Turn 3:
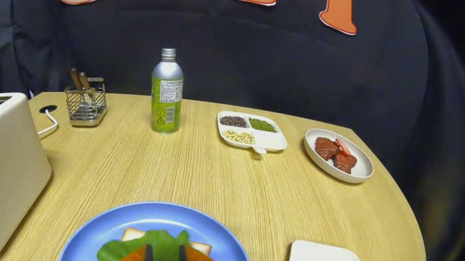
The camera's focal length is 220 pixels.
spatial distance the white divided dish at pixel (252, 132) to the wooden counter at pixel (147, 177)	11in
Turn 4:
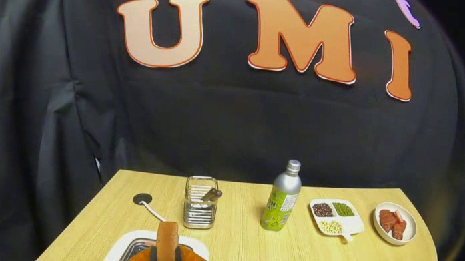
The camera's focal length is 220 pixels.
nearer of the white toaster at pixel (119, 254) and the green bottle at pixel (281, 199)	the white toaster
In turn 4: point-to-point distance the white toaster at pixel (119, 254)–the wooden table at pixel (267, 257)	12in
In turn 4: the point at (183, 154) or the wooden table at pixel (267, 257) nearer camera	the wooden table at pixel (267, 257)
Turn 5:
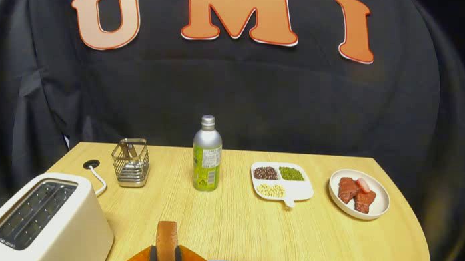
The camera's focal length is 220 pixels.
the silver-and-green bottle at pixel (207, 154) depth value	18in
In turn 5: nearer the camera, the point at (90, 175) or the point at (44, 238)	the point at (44, 238)
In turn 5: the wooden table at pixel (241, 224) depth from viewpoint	16in
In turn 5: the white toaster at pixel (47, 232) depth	6in
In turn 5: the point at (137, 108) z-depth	29in
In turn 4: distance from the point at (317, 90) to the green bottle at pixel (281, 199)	16in
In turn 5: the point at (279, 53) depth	25in
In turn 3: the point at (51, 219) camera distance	7in
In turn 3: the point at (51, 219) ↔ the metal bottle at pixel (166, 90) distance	13in
